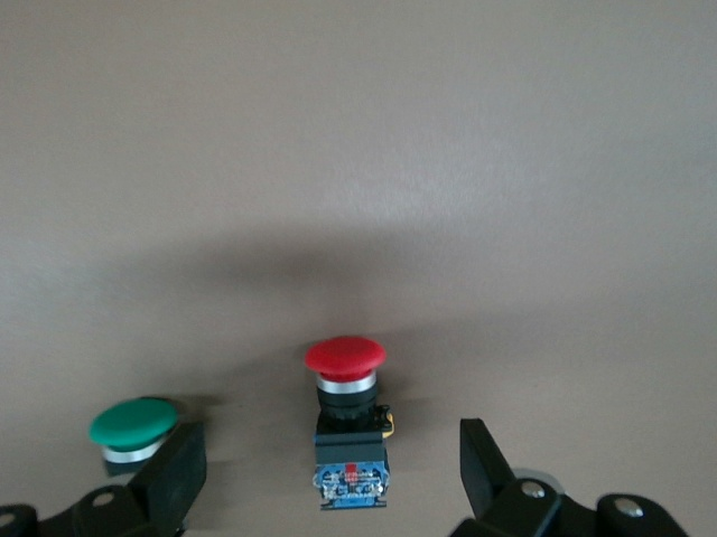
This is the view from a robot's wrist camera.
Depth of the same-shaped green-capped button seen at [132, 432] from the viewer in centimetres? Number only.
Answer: 20.8
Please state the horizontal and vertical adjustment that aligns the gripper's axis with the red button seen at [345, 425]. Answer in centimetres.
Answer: 0.4 to the right, 2.2 down
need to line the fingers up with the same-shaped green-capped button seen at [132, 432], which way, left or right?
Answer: left
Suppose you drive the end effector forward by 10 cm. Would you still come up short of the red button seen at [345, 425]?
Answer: No
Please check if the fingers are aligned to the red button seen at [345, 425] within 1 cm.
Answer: No
